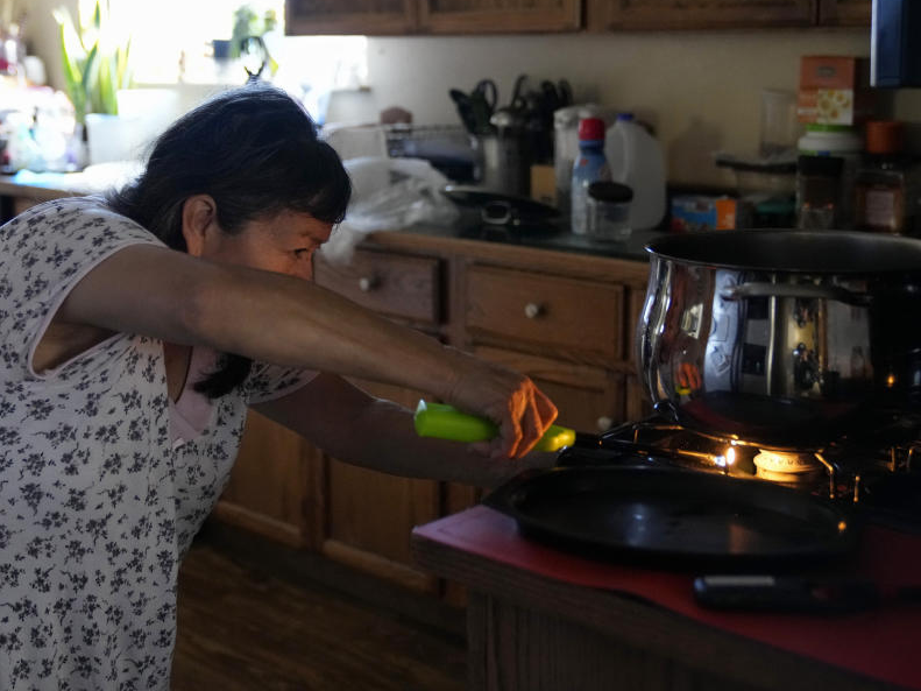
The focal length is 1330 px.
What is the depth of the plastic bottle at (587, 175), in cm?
277.9
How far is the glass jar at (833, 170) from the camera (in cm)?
255.1
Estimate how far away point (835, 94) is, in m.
2.58
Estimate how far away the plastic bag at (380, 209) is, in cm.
296.5
